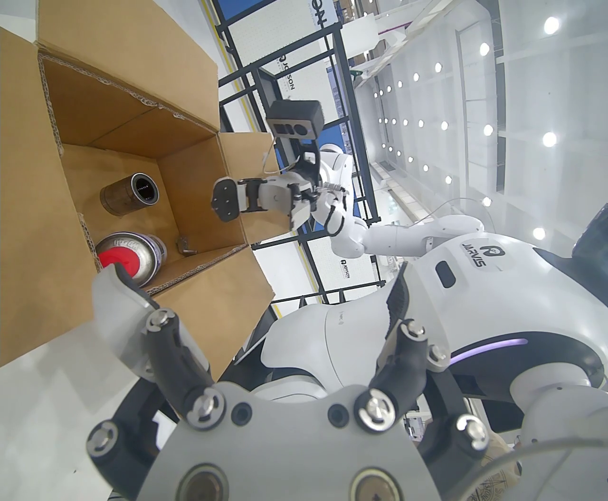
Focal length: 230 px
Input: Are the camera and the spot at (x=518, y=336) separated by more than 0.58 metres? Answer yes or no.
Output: no
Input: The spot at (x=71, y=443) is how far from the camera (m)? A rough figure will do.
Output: 0.25 metres
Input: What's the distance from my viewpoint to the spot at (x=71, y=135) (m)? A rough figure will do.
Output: 0.30 metres
